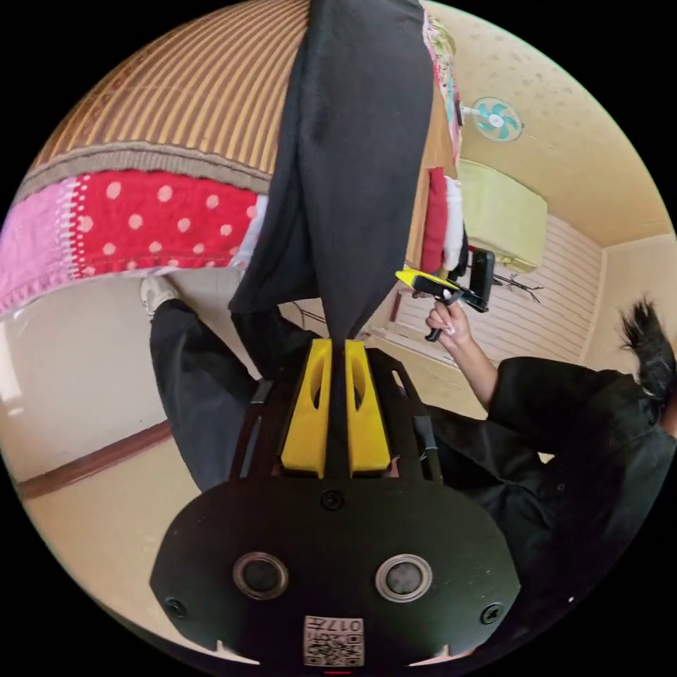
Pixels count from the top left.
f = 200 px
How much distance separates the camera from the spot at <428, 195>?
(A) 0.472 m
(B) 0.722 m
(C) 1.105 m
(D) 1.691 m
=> (A) 0.472 m
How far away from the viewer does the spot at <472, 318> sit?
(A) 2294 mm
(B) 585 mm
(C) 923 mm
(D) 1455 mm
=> (A) 2294 mm
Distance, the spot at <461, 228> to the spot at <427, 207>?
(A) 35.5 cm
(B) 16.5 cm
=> (B) 16.5 cm
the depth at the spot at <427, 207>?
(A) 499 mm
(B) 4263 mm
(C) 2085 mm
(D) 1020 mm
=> (A) 499 mm
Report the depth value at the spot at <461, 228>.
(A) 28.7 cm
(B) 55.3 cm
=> (B) 55.3 cm
